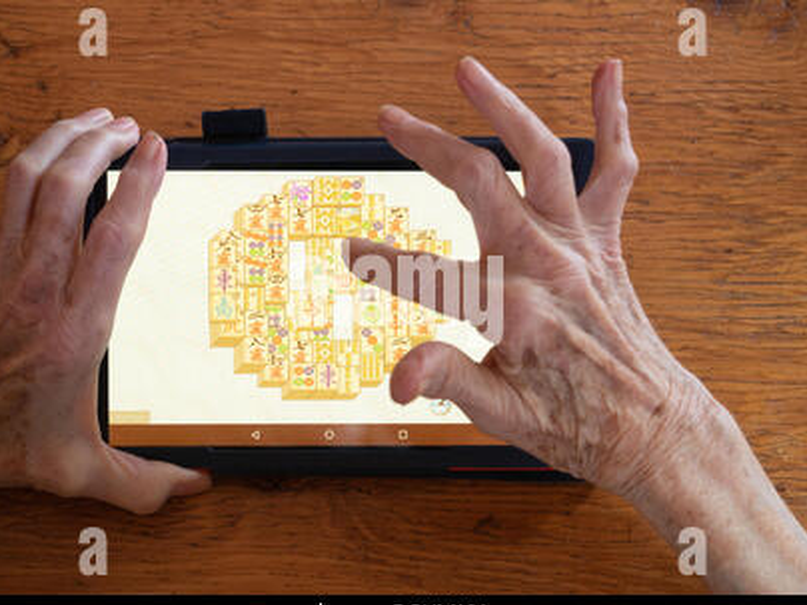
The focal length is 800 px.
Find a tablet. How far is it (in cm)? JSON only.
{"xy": [290, 314], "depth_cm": 34.2}
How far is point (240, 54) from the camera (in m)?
0.37
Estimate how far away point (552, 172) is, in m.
0.29
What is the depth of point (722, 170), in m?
0.36
